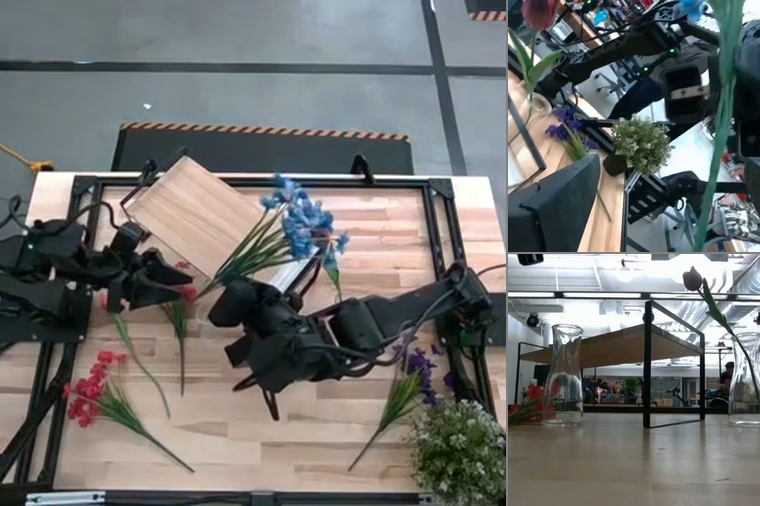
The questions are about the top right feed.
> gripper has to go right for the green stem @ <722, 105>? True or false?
True
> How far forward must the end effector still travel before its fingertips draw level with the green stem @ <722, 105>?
3.8 centimetres
